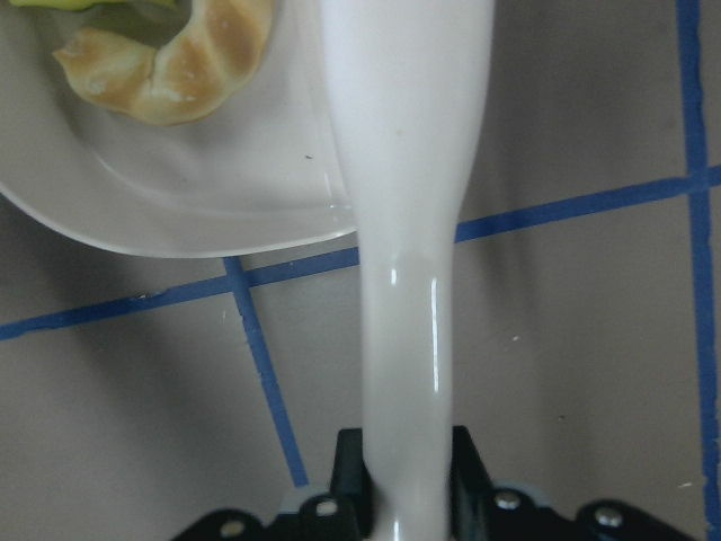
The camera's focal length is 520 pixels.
Looking at the point at (463, 481) and the point at (127, 144), the one further back is the point at (127, 144).
Going straight from the point at (602, 473) to the point at (550, 287) covers 12 centimeters.
Of the point at (501, 185) and the point at (602, 473), the camera is farther from the point at (602, 473).
Of the two, the point at (148, 476) and the point at (106, 189), the farther is the point at (148, 476).
